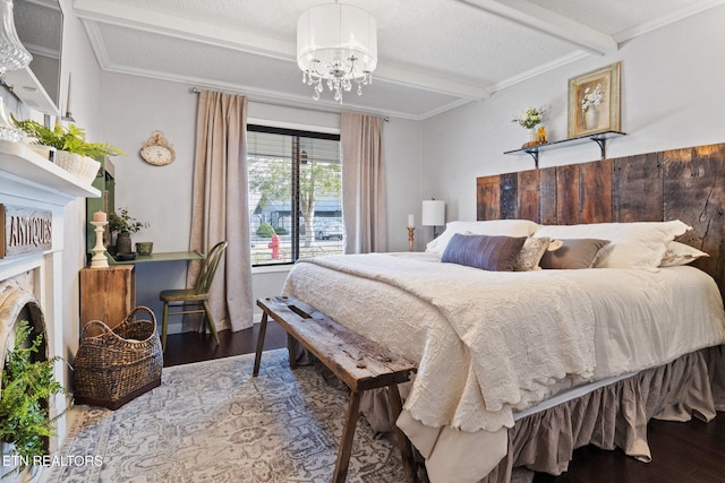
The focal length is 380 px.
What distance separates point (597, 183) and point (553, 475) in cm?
225

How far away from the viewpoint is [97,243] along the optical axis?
2549mm

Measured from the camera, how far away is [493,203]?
12.7 feet

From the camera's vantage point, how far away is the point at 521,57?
10.6ft

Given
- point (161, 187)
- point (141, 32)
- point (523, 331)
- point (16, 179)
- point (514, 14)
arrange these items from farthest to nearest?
1. point (161, 187)
2. point (141, 32)
3. point (514, 14)
4. point (523, 331)
5. point (16, 179)

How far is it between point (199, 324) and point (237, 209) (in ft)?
3.91

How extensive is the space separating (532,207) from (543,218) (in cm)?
15

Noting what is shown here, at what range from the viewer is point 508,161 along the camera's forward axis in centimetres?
379

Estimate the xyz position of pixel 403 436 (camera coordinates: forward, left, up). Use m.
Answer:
(1.53, -0.17, -0.78)

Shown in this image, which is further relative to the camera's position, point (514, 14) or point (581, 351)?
point (514, 14)

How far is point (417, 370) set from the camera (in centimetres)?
147

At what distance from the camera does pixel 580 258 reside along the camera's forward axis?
2.33 m

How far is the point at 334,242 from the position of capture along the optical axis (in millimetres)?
4645

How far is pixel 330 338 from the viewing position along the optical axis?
184cm

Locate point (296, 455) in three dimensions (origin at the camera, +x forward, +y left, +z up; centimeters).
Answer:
(175, 30, -97)

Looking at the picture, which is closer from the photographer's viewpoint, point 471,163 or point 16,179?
point 16,179

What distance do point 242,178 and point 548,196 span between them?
292 cm

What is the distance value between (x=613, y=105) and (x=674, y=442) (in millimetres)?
2323

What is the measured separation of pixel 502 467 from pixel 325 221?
346 cm

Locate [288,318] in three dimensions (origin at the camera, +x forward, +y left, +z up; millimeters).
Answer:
(2205, 426, -443)

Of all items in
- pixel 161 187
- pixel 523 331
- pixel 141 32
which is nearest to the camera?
pixel 523 331

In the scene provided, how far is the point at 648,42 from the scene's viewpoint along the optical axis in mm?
2744

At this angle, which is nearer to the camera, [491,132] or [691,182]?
[691,182]
